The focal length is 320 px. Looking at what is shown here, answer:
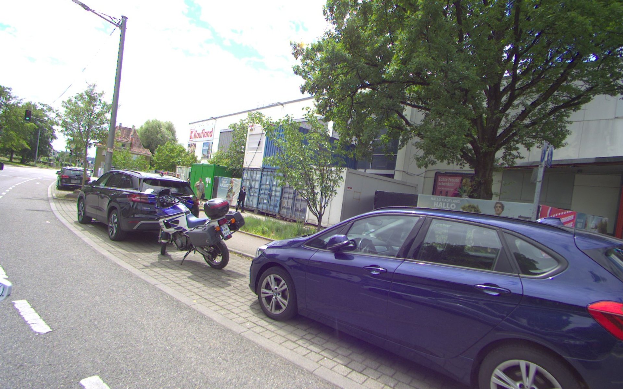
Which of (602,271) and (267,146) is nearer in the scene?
(602,271)

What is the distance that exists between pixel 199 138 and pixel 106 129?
37.4 m

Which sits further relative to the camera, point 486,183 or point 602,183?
point 602,183

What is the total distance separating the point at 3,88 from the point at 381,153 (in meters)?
86.7

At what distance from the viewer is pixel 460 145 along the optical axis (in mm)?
8133

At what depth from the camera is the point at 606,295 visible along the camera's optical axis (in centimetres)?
218

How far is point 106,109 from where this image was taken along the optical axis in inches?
691

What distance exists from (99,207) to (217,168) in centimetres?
1775

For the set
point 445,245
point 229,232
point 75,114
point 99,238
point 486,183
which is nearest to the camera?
point 445,245

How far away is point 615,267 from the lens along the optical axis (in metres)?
2.22

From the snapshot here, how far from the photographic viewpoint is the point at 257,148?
20.8m

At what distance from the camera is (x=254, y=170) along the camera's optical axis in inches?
822

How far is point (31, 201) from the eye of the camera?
1334 centimetres

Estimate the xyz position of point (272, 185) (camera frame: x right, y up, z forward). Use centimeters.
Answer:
(-243, 101, 1911)

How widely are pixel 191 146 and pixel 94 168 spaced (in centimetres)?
3331

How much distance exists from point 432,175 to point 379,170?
13.4ft

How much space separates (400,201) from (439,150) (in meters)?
2.86

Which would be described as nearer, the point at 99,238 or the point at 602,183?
the point at 99,238

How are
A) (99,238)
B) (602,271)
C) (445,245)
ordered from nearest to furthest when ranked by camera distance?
1. (602,271)
2. (445,245)
3. (99,238)

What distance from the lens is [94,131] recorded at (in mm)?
17205

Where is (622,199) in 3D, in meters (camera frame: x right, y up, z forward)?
(14.68, 0.16, 15.18)

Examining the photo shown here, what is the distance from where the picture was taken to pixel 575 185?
18.1 m

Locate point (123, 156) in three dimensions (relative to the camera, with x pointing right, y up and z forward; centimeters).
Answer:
(-2264, 542, 3827)
